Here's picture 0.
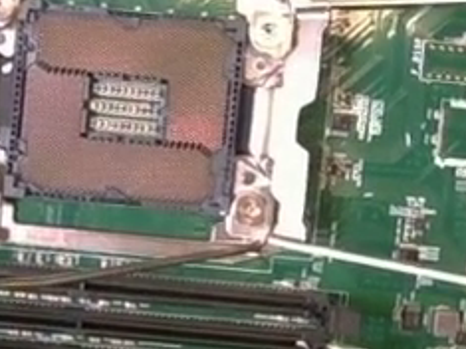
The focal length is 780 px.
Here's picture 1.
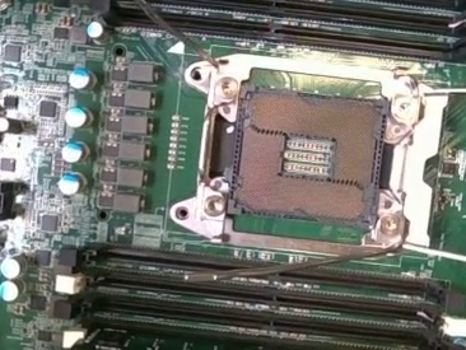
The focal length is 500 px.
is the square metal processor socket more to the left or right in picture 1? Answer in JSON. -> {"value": "right"}
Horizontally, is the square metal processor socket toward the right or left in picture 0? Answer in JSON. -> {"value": "left"}
